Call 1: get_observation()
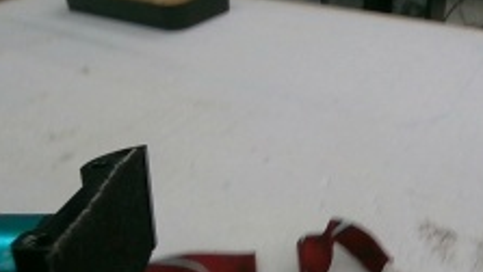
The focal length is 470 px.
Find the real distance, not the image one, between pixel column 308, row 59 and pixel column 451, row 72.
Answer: I'd say 11.9cm.
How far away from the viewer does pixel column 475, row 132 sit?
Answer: The camera is 28.9cm from pixel column 475, row 132.
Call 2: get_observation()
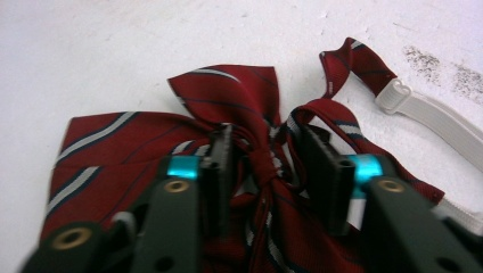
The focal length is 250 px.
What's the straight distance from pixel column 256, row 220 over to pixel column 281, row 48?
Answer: ~11.2cm
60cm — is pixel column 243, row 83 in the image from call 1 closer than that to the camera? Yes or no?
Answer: Yes.
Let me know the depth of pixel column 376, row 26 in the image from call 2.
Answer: Its depth is about 16.1cm.
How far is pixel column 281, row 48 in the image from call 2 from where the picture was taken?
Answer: I'd estimate 15.5cm.
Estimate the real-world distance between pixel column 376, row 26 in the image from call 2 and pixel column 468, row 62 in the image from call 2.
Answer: roughly 5.5cm
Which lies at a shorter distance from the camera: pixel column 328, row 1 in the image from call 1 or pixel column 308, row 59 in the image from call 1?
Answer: Closer: pixel column 308, row 59 in the image from call 1
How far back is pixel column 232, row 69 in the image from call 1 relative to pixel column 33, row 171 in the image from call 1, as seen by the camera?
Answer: Close to 10.9cm.
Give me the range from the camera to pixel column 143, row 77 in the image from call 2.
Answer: The camera is 14.8cm from pixel column 143, row 77 in the image from call 2.
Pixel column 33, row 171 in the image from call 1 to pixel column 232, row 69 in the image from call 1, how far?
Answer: roughly 18.0cm
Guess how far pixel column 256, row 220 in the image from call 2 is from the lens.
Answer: Pixel column 256, row 220 in the image from call 2 sits about 8.2cm away.
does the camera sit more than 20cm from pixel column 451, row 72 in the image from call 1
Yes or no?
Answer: Yes.
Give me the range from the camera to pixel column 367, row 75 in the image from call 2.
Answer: Looks like 12.9cm.
